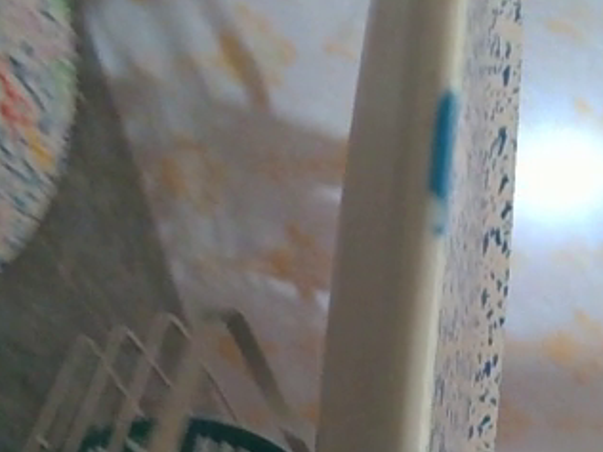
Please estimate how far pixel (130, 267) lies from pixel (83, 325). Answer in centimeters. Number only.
6.5
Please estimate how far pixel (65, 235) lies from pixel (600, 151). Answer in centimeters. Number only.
30.9
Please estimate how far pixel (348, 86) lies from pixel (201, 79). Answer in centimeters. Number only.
9.2
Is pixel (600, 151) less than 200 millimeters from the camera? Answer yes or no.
no
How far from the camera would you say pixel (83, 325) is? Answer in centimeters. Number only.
44.6
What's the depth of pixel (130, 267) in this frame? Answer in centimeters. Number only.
50.1
